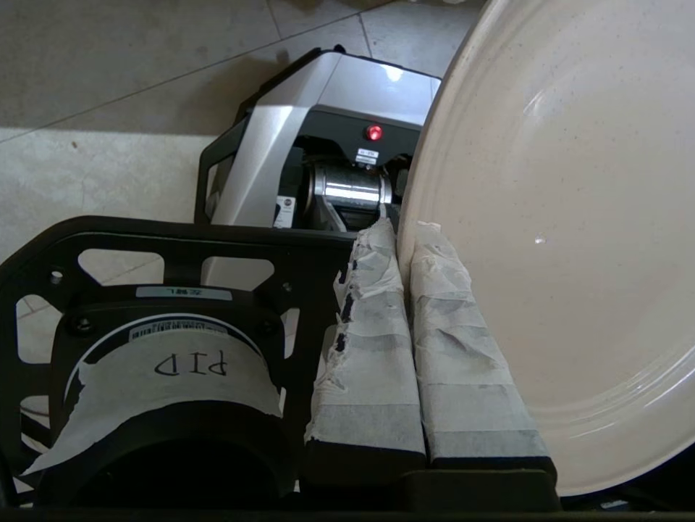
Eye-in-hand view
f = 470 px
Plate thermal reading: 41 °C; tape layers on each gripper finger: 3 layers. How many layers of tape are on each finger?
Each gripper finger has 3 layers of tape.
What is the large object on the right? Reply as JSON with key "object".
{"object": "plate"}
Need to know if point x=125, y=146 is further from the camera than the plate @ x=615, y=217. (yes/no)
yes
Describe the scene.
A robot gripper with two fingers wrapped in pale, worn tape reaches in from the bottom of the view, next to a large cream plate. Behind it, a silver and black machine with a red button or light stands on a tiled floor. A black frame and a round part with a handwritten paper label fill the lower left.
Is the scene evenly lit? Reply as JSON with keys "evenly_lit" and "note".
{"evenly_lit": false, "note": "part of the background is in shadow while other areas are brighter"}
